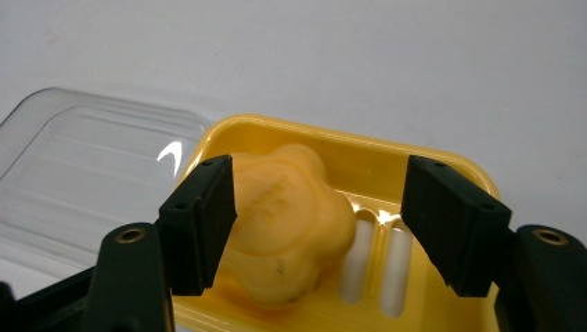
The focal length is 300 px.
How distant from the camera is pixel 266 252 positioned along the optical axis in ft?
0.334

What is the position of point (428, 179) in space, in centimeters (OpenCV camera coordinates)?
(3.8, 0.4, 8.5)

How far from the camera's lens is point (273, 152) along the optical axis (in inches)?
4.94

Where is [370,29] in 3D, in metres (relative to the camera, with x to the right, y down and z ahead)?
(0.056, -0.099, 0.218)

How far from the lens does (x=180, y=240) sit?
68 mm

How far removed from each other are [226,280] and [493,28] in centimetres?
23.7

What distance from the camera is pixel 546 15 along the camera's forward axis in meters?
0.211

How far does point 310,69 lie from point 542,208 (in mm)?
151

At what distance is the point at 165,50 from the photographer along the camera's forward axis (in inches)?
9.00

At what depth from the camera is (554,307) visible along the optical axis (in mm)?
48

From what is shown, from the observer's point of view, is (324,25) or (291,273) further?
(324,25)

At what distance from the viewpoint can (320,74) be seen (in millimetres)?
202

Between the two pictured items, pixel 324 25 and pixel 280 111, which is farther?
pixel 324 25

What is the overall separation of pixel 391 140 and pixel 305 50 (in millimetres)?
92

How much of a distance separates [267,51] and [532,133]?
0.565 ft

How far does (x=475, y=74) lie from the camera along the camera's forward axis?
19.0 centimetres

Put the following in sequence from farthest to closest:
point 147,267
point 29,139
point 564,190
1. point 29,139
2. point 564,190
3. point 147,267
